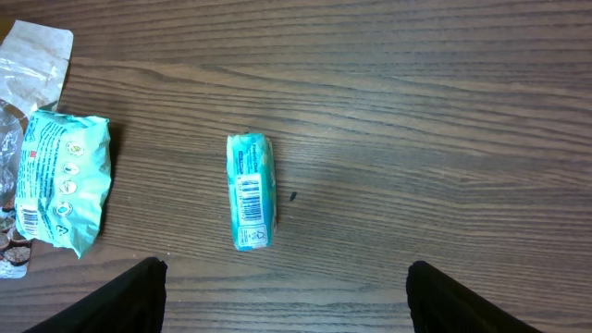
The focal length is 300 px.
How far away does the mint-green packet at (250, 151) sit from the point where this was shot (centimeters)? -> 19.2 centimeters.
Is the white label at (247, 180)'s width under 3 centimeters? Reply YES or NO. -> YES.
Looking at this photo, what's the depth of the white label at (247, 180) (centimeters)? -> 19.1 centimeters.
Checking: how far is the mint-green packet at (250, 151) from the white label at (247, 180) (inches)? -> 0.7 inches.
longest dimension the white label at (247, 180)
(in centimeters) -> 3.2 centimeters.
